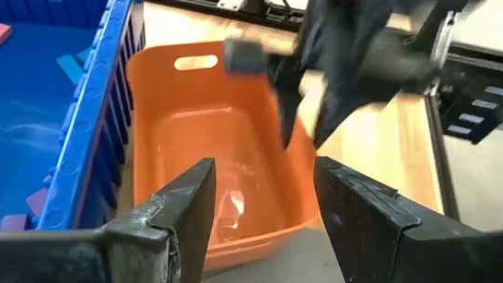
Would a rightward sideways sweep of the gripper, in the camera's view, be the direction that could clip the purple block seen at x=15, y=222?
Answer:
no
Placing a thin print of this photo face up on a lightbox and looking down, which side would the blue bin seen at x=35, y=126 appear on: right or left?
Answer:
left
